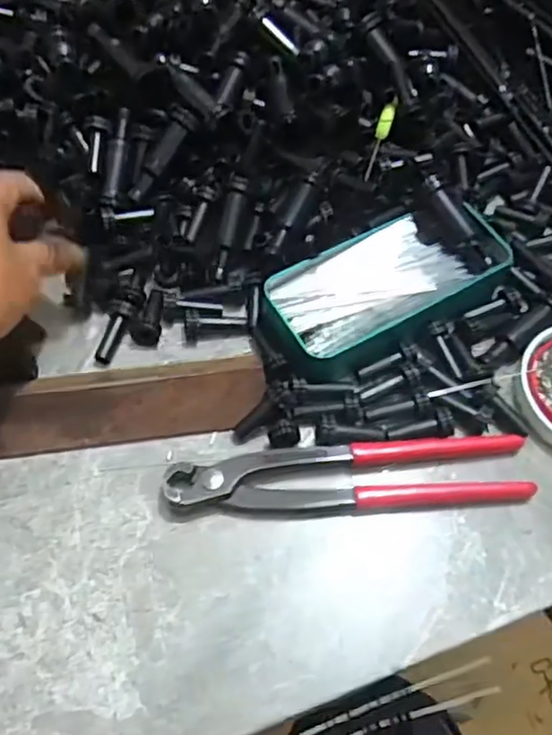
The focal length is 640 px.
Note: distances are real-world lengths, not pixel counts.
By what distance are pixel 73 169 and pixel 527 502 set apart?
0.351 m

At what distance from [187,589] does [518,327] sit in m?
0.251

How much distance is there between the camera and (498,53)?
1.712ft

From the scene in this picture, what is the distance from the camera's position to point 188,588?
12.76 inches

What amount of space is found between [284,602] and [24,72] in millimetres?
377

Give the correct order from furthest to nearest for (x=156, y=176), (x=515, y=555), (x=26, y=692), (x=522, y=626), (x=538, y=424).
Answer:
(x=522, y=626), (x=156, y=176), (x=538, y=424), (x=515, y=555), (x=26, y=692)

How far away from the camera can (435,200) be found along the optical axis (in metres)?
0.413

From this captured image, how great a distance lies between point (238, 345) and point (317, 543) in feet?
0.437

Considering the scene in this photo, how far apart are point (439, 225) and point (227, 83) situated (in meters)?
0.177

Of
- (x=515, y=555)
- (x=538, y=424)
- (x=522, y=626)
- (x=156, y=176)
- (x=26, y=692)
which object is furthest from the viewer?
(x=522, y=626)

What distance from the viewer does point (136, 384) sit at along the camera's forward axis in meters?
0.354

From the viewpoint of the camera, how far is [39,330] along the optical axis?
40.2cm

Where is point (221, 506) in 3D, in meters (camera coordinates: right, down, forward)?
(-0.029, 0.074, 0.343)

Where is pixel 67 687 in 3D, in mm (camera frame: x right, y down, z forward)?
(-98, 150, 299)

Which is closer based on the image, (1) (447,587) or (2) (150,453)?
(1) (447,587)

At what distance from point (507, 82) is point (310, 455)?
13.44 inches

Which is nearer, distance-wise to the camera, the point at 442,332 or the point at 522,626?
the point at 442,332

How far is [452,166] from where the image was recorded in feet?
1.543

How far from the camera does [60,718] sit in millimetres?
293

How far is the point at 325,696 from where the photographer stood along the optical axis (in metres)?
0.299

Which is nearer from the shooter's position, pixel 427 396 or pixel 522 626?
pixel 427 396

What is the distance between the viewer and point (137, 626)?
314 millimetres

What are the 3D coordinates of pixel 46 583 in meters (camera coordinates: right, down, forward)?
(-0.116, 0.109, 0.324)
